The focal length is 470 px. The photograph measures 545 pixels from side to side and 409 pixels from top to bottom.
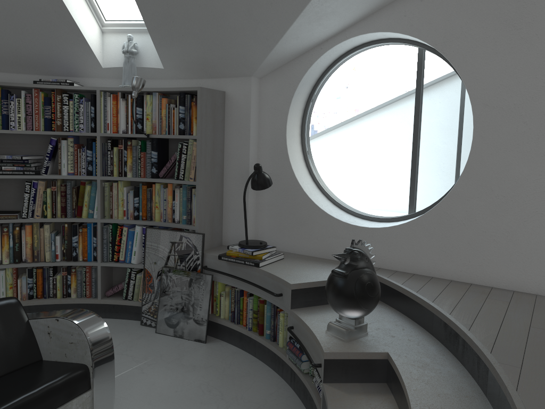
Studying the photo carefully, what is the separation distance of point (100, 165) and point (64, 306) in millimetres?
1305

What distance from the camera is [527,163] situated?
9.98 ft

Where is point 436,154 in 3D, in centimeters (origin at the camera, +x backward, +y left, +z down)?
(-3876, -1344, -293)

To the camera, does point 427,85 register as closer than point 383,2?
No

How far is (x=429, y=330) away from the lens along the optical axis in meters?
2.82

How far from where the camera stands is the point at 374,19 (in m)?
3.51

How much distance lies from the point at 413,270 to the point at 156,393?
1.97 m

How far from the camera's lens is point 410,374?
2.30 meters

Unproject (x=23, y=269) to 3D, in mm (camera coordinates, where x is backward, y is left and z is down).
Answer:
(-4383, 2317, 737)

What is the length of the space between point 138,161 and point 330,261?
188 centimetres

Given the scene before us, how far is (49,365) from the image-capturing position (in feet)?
8.21

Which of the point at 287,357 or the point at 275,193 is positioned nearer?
the point at 287,357

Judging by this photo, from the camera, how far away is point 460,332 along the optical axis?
244 centimetres

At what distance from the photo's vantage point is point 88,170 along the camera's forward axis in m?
4.18

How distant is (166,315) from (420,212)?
2.23m

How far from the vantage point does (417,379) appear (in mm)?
2249

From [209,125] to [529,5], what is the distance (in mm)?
2442

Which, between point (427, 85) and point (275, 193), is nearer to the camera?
point (275, 193)

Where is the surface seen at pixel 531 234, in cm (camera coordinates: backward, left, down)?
(-305, -168, 28)

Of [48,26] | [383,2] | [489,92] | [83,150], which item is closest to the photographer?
[489,92]

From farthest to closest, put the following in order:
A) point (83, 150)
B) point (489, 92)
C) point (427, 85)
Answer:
1. point (427, 85)
2. point (83, 150)
3. point (489, 92)

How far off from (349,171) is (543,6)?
21.2 meters

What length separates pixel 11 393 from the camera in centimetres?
218
